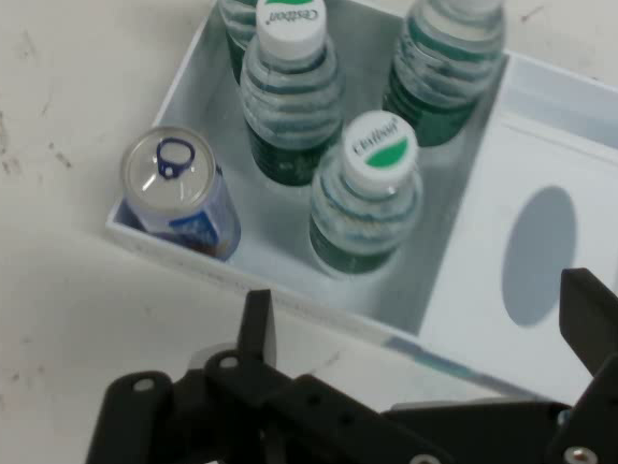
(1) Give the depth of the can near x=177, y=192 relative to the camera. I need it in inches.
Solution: 12.9 inches
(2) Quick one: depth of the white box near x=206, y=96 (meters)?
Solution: 0.473 meters
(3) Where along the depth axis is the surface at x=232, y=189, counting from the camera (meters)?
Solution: 0.470 meters
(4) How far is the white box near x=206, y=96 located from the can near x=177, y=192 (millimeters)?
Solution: 165 millimeters
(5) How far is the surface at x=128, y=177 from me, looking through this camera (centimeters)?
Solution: 32.9 centimeters
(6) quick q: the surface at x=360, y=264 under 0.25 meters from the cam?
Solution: no
